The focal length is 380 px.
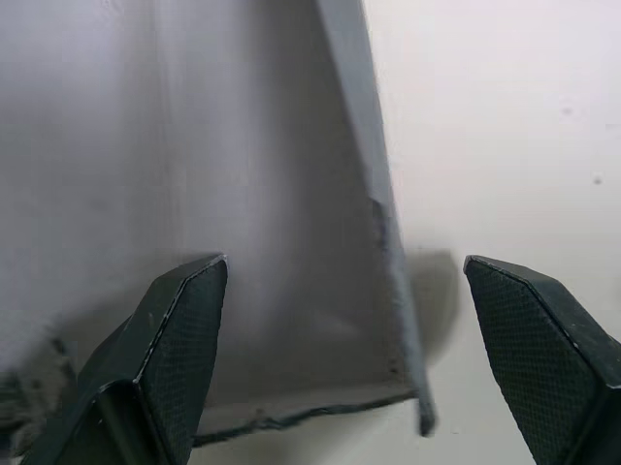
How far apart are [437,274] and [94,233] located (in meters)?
0.095

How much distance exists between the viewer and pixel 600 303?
103 millimetres

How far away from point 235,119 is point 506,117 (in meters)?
0.082

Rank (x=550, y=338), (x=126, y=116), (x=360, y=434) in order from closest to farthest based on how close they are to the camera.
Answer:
1. (x=550, y=338)
2. (x=360, y=434)
3. (x=126, y=116)

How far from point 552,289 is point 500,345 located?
0.73 inches

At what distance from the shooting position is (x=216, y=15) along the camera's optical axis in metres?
0.121

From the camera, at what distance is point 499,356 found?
0.085m

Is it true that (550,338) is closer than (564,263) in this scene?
Yes

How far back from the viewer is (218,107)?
0.115 m

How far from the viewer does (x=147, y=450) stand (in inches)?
2.42

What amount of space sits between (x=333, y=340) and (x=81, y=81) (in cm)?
11.1

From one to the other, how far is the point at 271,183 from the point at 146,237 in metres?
0.038

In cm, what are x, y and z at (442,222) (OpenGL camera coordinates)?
(3.8, 0.4, -10.8)

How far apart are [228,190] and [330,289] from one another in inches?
1.58

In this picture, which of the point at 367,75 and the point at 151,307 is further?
the point at 367,75

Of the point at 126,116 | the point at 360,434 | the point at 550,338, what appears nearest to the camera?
the point at 550,338

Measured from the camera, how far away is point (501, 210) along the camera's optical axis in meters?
0.109

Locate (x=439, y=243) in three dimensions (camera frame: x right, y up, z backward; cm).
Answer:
(3.6, -0.2, -10.7)

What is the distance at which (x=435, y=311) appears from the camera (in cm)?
10.2

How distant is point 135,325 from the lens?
65mm

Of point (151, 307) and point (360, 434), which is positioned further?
point (360, 434)

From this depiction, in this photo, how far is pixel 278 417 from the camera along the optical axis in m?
0.093

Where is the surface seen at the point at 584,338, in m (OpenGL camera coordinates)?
(0.046, -0.017, -0.063)
